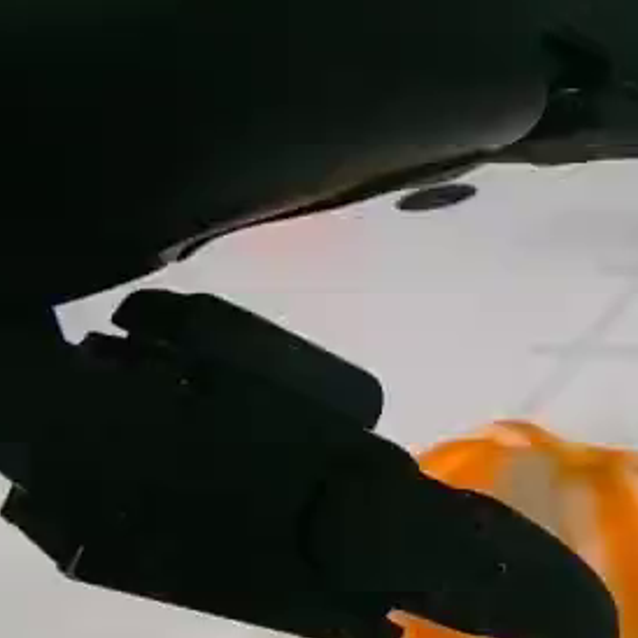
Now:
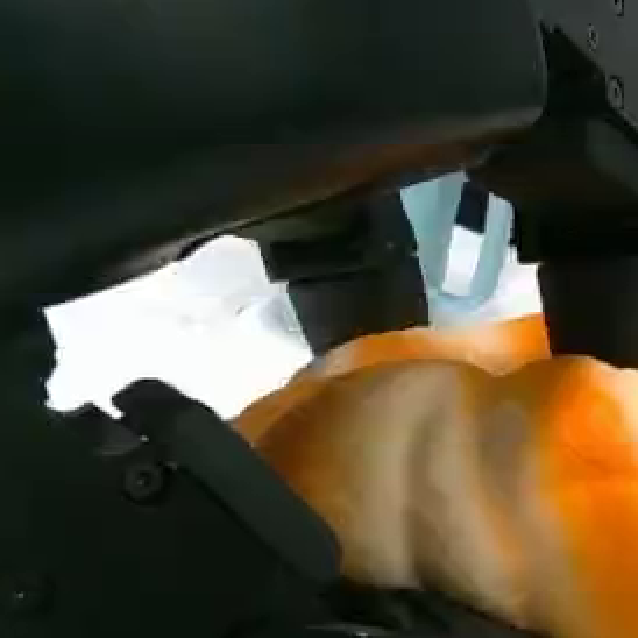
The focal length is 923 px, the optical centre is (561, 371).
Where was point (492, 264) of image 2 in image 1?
out of view
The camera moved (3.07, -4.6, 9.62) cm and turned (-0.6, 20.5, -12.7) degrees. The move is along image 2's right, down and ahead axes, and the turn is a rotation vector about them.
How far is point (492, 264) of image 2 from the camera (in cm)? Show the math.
Same point in image 1: out of view, so can't triangulate
Depth by eye: about 36.9 cm
